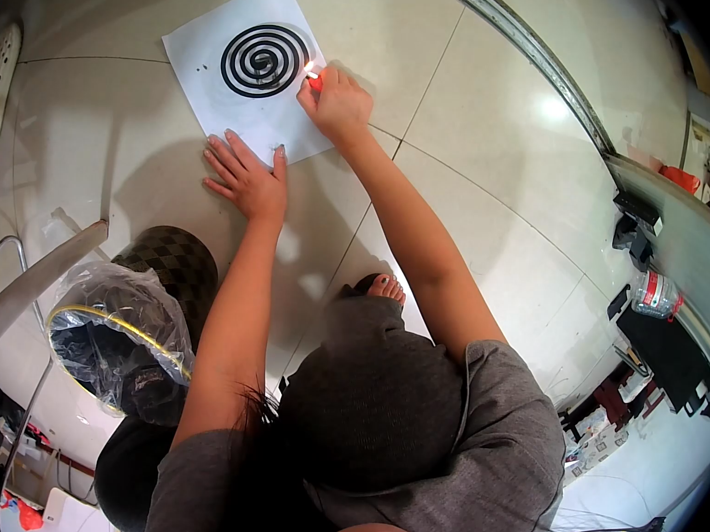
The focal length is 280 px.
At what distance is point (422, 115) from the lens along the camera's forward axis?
0.40 m

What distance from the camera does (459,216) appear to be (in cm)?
51.3

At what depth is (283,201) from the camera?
0.41m

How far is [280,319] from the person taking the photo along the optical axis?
592 mm

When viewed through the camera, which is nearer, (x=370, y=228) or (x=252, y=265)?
(x=252, y=265)

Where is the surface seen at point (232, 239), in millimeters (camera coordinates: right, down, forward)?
(-212, -47, 457)

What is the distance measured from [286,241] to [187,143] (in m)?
0.24

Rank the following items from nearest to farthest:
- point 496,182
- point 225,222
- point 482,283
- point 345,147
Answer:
point 345,147, point 225,222, point 496,182, point 482,283

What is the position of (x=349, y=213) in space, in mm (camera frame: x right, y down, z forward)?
(-9, -89, 471)

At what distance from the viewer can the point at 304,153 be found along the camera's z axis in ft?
1.32

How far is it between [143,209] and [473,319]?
0.53 m

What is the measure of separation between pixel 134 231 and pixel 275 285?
300mm

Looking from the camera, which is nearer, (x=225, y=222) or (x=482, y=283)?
(x=225, y=222)

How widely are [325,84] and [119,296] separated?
350mm

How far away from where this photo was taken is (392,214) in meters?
0.35

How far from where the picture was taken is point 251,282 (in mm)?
303

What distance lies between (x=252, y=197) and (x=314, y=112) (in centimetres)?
15.2

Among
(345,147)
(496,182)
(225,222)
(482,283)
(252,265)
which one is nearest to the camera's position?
(252,265)

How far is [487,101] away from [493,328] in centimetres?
39.2

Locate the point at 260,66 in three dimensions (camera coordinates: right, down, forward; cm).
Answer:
(-11.6, -27.0, 29.1)

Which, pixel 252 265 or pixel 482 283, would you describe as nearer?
pixel 252 265

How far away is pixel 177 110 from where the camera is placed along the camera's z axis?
31.6 centimetres

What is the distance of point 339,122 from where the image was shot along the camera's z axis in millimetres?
339
